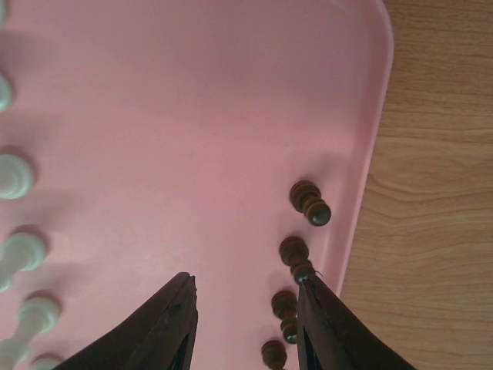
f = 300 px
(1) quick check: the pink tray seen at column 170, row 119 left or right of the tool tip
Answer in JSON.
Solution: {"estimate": "left"}
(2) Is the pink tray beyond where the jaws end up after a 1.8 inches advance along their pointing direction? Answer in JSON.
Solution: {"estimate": true}
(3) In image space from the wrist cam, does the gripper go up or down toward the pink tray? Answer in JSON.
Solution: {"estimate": "up"}
